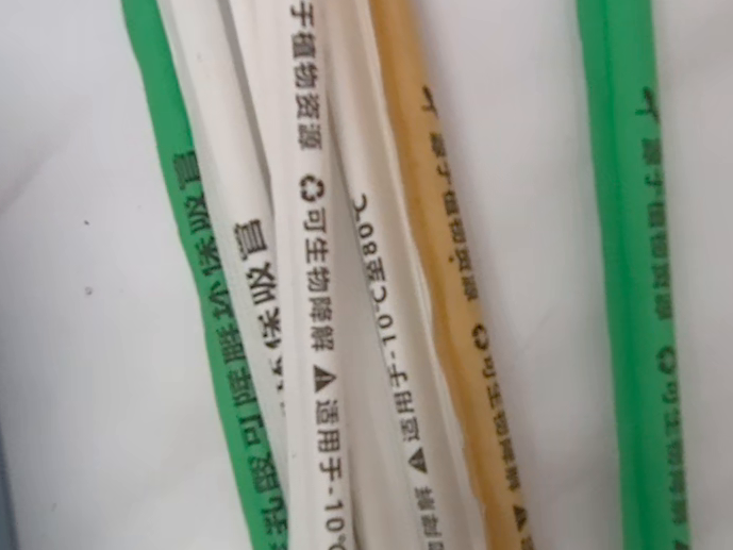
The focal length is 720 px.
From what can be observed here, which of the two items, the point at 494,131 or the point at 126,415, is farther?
the point at 126,415

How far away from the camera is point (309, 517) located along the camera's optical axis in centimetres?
12.5

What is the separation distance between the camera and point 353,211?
131 millimetres

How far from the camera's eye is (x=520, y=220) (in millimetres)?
122

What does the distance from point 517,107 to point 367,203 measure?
30mm

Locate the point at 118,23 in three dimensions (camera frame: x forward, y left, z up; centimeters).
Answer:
(15.1, 4.6, 4.4)

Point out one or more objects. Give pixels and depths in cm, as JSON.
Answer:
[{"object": "tan-brown straw", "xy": [440, 252], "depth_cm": 12.1}]

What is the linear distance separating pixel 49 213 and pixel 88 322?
0.072 ft

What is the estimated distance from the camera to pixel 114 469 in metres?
0.148

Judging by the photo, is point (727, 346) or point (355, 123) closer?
point (727, 346)

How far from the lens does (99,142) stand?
152mm

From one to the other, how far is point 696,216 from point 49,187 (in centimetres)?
12.4

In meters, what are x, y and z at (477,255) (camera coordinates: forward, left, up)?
(0.124, -0.020, 0.003)

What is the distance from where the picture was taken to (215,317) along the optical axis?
139 millimetres

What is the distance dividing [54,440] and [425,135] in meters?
0.096

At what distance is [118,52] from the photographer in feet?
0.495

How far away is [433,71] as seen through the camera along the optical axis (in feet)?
0.419

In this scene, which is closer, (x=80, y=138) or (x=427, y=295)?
(x=427, y=295)
